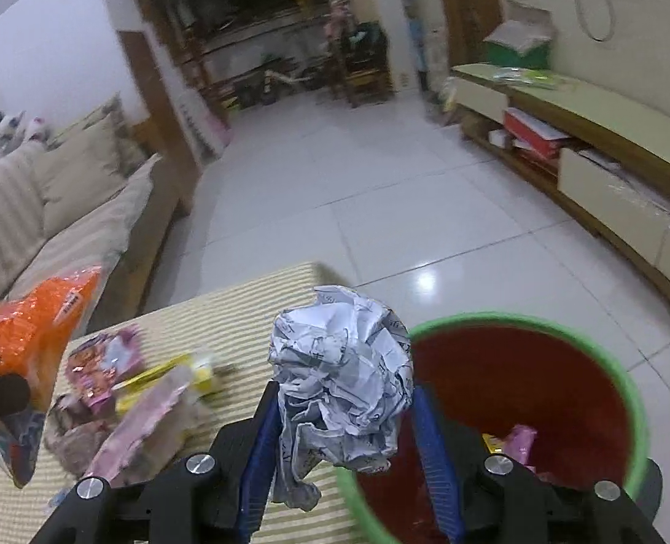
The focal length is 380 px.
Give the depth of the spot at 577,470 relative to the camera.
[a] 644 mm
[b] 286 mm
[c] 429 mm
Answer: b
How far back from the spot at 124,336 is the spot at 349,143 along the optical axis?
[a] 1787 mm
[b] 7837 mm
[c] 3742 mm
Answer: a
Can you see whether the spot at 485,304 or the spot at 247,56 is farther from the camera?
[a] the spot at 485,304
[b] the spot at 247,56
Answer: b
